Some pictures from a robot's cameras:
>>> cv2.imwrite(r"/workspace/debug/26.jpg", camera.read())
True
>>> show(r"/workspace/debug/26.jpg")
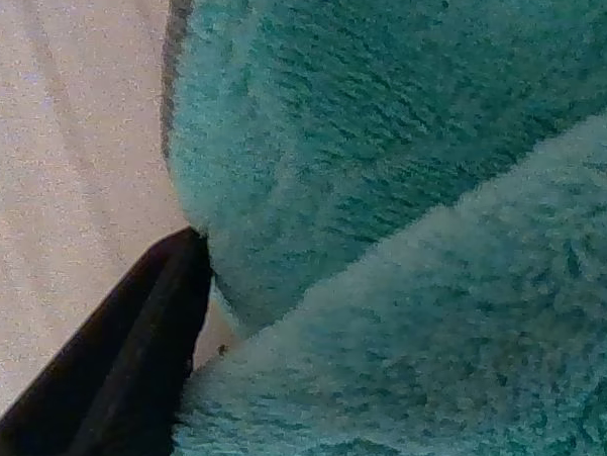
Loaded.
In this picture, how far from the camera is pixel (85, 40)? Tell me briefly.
0.142 m or so.
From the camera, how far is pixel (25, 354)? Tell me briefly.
0.160 m, roughly.
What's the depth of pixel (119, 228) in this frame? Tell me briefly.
Looks like 0.151 m.
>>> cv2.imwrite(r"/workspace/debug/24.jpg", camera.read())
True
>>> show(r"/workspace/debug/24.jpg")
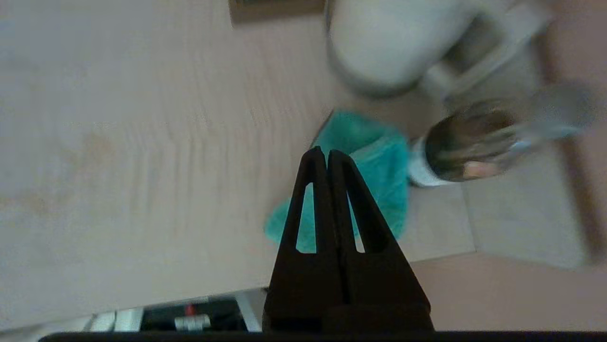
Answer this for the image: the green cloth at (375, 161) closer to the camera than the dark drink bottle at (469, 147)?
No
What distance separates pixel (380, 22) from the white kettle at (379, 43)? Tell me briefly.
Just about 0.024 m.
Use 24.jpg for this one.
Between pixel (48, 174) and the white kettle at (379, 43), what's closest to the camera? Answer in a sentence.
I'd say the white kettle at (379, 43).
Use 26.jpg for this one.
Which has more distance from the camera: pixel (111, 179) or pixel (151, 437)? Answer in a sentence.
Pixel (111, 179) lies farther out.
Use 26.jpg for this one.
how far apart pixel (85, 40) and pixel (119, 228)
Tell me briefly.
Straight line: 0.038 m.
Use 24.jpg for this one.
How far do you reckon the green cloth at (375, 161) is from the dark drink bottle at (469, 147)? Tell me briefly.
roughly 0.095 m
